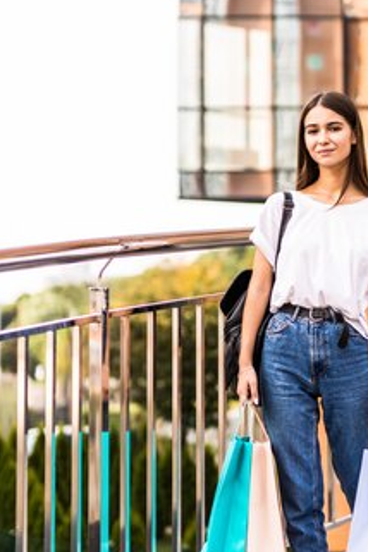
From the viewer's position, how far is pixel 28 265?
2700 millimetres

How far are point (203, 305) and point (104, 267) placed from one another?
0.65m

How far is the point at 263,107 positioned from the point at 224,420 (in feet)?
66.4

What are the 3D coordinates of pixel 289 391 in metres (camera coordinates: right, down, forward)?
(0.25, 0.28, 3.18)

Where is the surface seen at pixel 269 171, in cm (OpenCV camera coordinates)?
(150, -185, 2342)

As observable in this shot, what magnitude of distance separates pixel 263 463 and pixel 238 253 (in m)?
34.1

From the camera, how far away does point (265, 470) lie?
318 centimetres

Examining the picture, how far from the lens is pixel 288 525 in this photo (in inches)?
128

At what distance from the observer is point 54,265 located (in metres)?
2.82

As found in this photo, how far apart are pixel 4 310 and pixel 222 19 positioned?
38.2m

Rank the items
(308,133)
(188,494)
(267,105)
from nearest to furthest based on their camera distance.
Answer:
(308,133), (267,105), (188,494)

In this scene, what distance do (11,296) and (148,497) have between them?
50.7 metres

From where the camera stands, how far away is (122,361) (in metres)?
3.17

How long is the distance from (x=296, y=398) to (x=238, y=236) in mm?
558

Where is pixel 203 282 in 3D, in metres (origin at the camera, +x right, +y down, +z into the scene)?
(0.64, 0.22, 42.78)

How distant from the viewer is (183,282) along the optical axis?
42.1 meters

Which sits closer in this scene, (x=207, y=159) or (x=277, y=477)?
(x=277, y=477)

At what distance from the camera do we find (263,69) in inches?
935

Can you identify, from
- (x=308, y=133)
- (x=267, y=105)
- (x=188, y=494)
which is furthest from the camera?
(x=188, y=494)

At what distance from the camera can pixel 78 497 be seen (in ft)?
10.2

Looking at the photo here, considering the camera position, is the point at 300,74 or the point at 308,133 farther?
the point at 300,74

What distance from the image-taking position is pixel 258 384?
3.24m

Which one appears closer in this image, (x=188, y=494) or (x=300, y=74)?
(x=300, y=74)
